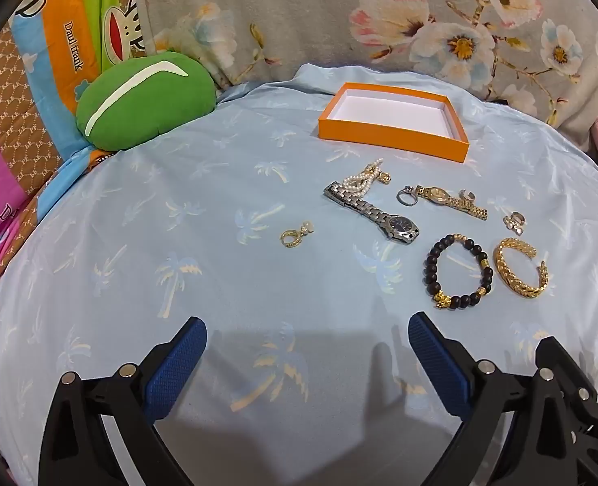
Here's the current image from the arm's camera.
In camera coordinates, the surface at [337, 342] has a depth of 0.13 m.
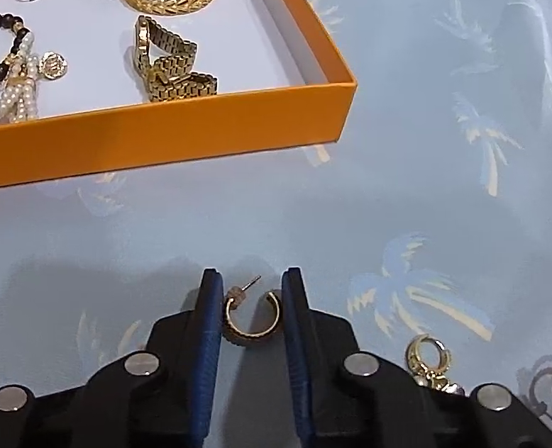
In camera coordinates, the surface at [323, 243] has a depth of 0.15 m.
